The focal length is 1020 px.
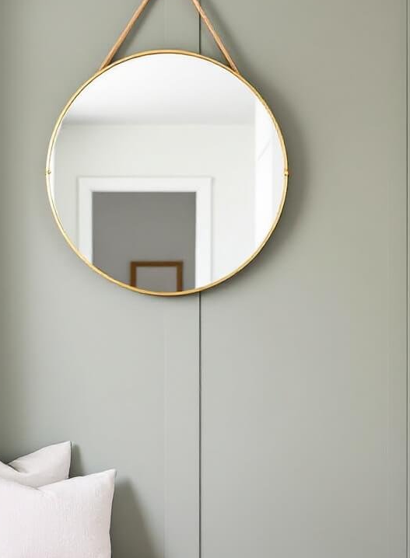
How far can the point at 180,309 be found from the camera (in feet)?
10.5

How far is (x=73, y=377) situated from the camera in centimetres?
317

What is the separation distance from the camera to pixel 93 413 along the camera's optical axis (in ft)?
10.4

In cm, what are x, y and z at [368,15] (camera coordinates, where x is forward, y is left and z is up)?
(330, -51, 82)

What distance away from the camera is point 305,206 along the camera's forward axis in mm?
3240

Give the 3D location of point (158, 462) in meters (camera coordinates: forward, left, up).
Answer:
(3.16, 0.15, -0.58)

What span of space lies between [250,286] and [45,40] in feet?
3.30

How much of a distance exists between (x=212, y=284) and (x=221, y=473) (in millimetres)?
593

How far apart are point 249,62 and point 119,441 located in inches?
49.4

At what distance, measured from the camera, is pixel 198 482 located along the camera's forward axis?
3156 millimetres

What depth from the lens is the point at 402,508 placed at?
125 inches

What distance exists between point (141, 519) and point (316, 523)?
546 mm

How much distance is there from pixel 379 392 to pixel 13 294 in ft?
3.90

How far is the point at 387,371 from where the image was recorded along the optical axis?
10.5 feet

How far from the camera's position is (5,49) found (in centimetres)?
324

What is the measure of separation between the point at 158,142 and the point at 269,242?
0.47 meters

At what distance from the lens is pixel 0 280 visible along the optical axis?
319cm

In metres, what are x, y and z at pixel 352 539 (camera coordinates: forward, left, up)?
(3.15, -0.46, -0.81)
